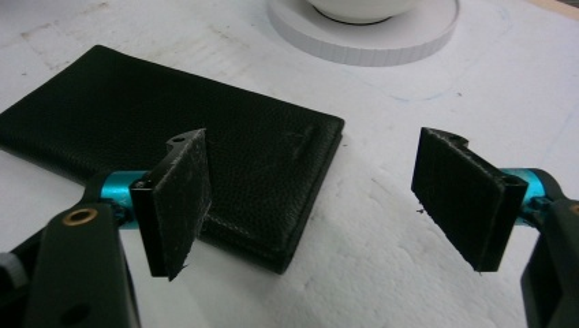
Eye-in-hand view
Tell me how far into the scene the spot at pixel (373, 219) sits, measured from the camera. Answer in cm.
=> I'd estimate 15.7 cm.
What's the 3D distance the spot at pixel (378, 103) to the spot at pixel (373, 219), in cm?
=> My estimate is 8.8 cm.
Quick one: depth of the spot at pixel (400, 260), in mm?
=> It's 145 mm away.
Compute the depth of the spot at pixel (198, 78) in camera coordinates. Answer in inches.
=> Roughly 7.6 in.
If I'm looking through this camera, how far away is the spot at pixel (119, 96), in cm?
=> Depth: 18.3 cm.
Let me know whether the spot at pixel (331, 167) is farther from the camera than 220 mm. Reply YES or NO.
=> NO
